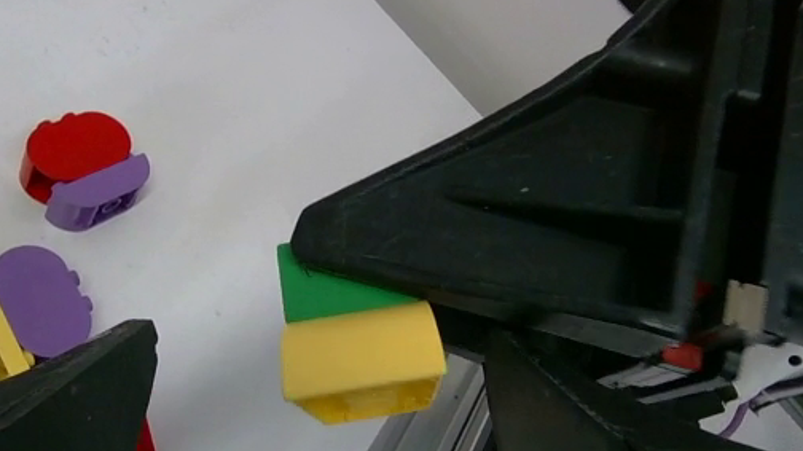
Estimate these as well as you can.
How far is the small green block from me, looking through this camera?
14 centimeters

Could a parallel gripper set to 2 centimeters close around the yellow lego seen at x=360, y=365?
no

